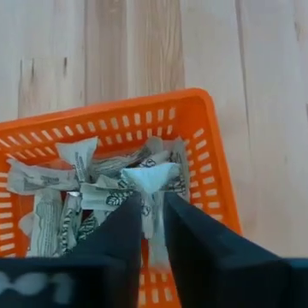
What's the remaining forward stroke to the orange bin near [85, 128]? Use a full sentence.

In the pointing direction, the distance still to close between the jaws and the orange bin near [85, 128] is 6 centimeters.

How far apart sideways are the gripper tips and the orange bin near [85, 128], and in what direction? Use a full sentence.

The lateral offset of the orange bin near [85, 128] from the gripper fingertips is 4 centimeters to the left.

